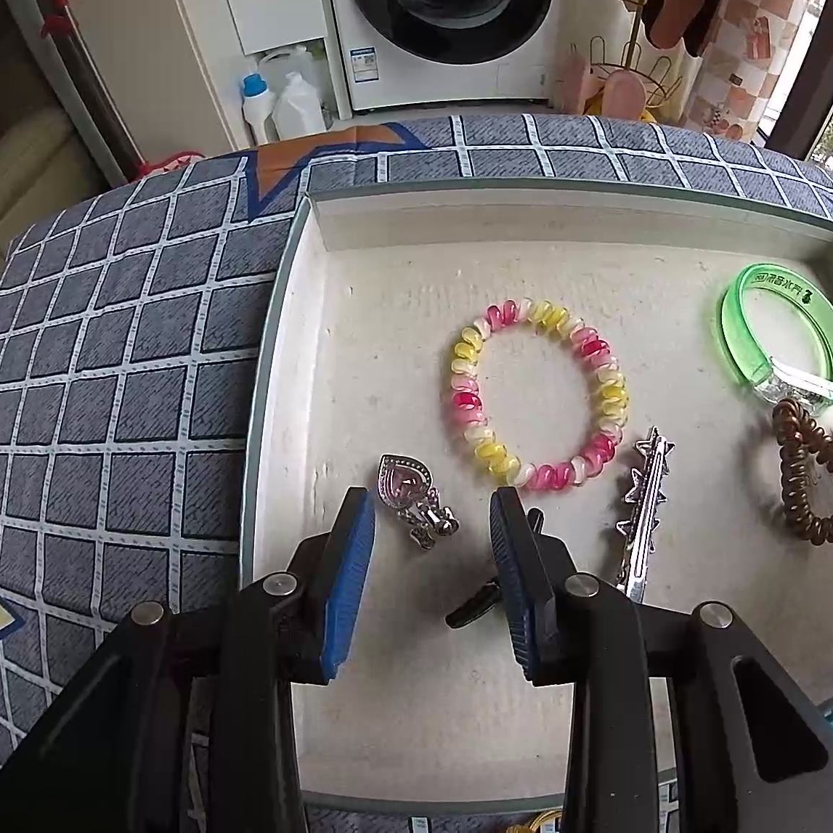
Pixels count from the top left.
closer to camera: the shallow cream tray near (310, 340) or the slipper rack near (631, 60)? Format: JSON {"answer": "shallow cream tray"}
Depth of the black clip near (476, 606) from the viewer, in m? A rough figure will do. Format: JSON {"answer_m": 0.12}
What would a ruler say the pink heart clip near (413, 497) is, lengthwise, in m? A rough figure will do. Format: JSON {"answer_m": 0.03}
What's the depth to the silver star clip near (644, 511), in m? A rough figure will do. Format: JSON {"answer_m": 0.13}
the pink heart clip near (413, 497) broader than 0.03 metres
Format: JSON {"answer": false}
